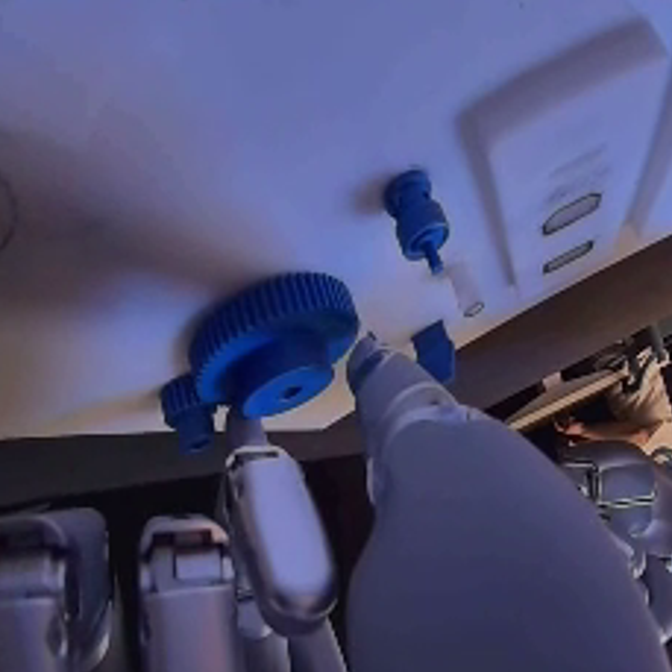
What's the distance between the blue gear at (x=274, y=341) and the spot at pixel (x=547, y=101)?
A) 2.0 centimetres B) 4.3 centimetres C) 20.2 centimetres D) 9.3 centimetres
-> D
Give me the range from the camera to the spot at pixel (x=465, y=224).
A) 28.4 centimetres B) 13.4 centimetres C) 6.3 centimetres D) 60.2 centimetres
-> B
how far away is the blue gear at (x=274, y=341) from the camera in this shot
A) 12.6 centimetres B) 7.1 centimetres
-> A
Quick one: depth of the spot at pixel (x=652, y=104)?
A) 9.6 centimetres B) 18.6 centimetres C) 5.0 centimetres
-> A
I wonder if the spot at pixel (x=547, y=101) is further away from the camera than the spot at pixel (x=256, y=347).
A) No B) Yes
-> A
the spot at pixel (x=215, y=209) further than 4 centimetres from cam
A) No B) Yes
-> B
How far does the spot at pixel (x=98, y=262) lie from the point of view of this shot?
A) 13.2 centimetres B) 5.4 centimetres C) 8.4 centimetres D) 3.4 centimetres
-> C
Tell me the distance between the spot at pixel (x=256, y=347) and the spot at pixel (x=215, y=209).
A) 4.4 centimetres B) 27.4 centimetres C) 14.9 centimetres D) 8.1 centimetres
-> A
